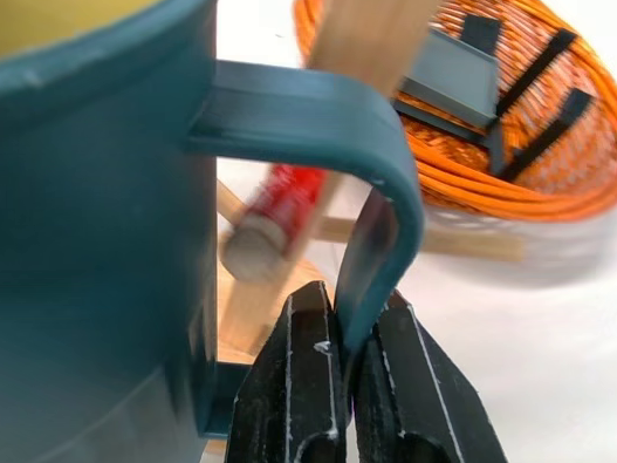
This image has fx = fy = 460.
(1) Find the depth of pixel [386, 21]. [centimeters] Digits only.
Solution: 8.6
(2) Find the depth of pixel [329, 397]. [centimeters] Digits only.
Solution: 6.3
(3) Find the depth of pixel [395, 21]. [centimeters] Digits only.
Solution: 8.6
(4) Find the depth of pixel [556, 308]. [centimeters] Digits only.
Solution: 27.7
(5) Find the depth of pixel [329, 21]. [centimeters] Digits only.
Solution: 8.5
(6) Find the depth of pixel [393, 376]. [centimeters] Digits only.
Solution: 6.6
